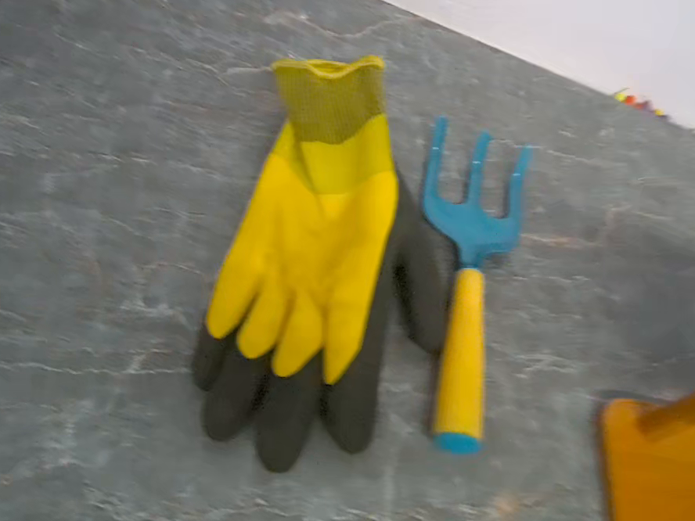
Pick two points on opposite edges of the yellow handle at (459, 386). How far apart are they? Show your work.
Actual size ≈ 10.1 cm
Opposite edges: (456, 452), (467, 268)
Size in pixels = sqrt((467 - 456)^2 + (452 - 268)^2) = 184 px
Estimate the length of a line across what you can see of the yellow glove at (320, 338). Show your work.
Actual size ≈ 20.4 cm
Opposite edges: (285, 469), (384, 106)
Size in pixels = sqrt((384 - 285)^2 + (469 - 106)^2) = 376 px
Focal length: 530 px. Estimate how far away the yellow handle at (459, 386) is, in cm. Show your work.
Distance = focal length * actual size / size in pixels = 530 * 10.1 / 184 = 29.1 cm
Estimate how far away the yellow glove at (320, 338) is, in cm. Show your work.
Distance = focal length * actual size / size in pixels = 530 * 20.4 / 376 = 28.8 cm
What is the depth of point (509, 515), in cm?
27.2
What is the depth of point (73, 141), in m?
0.306
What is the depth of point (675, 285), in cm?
39.3
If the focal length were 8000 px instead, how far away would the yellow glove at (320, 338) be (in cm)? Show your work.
Distance = focal length * actual size / size in pixels = 8000 * 20.4 / 376 = 434.0 cm
